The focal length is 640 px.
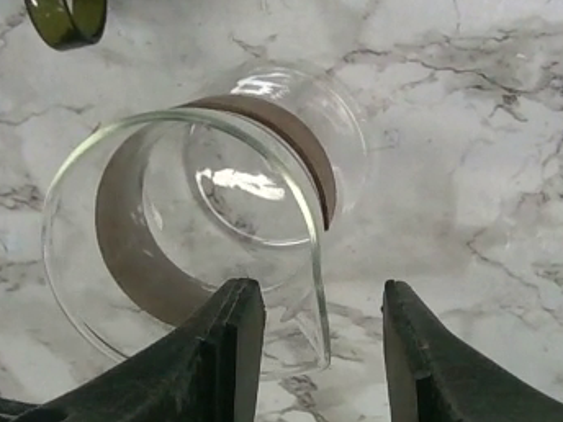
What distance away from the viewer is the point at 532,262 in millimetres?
282

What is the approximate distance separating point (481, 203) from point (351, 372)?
4.10 inches

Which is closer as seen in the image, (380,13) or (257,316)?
(257,316)

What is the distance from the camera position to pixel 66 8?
0.215 meters

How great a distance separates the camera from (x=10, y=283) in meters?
0.331

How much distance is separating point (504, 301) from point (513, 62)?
10.8 cm

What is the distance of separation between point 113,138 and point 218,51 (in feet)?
0.396

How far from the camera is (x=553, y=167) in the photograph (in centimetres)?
26.9

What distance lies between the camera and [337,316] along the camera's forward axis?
30.5cm

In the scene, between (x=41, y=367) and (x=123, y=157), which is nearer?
(x=123, y=157)

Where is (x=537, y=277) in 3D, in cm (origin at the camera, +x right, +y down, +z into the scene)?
(11.7, 3.0, 28.3)

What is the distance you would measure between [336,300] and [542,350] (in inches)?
3.95

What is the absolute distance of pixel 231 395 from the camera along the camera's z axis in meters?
0.113

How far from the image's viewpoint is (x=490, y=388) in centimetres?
8.0

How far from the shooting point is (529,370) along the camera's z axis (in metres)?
0.295

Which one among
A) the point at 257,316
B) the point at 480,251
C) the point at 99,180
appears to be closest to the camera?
the point at 257,316

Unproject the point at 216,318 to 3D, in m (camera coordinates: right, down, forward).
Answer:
(-0.011, 0.019, 0.116)

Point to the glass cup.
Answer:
[200,231]
